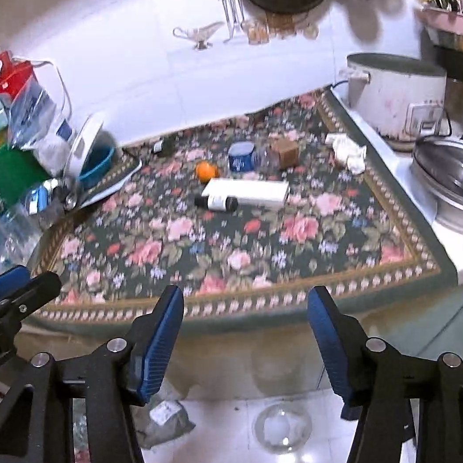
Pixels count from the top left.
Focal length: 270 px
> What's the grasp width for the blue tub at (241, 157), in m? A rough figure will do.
Around 0.05 m
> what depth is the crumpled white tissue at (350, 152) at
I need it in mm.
Around 480 mm
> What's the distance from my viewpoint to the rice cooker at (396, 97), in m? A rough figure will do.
Around 0.42 m
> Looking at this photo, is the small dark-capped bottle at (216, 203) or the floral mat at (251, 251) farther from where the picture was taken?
The small dark-capped bottle
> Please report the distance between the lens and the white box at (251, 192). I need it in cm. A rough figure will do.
Around 47 cm
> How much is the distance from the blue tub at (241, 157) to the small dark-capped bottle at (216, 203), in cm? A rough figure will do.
Around 13 cm
